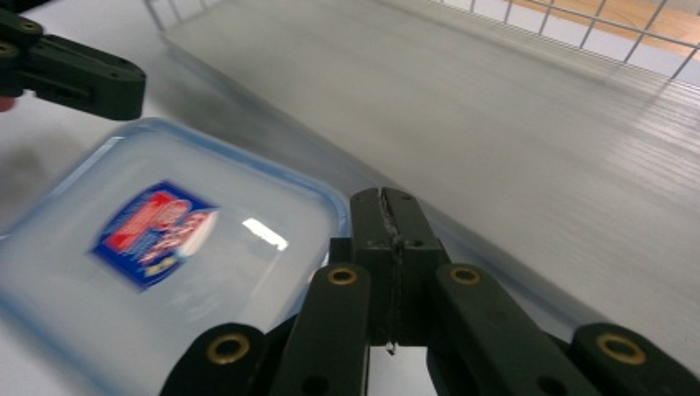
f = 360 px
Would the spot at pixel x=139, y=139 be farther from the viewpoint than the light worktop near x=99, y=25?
No

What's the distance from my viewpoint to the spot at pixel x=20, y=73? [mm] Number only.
141

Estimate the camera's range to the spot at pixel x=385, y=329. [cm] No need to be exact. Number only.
8

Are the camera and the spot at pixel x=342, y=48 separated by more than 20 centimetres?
Yes

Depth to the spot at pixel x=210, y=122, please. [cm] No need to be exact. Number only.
23

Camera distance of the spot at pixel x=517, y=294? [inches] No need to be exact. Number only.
6

